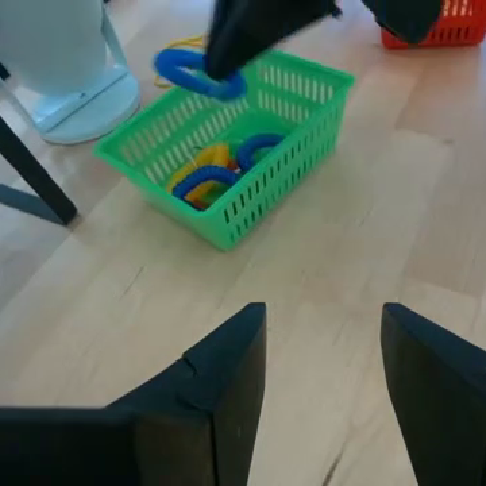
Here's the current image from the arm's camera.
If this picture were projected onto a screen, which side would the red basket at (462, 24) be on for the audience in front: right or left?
right
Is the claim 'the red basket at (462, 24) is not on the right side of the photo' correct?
no
